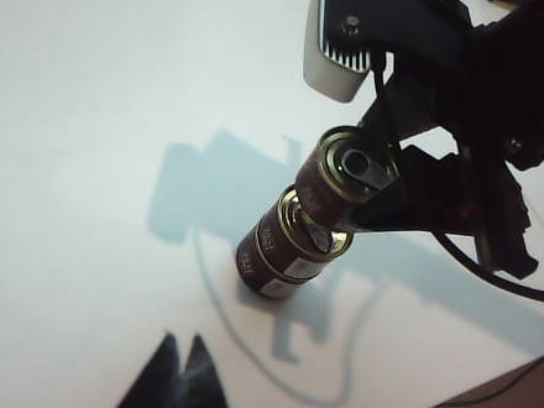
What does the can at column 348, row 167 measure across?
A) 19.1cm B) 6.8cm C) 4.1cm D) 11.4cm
C)
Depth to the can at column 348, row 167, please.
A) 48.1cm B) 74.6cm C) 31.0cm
C)
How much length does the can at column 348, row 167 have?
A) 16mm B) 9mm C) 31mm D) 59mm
D)
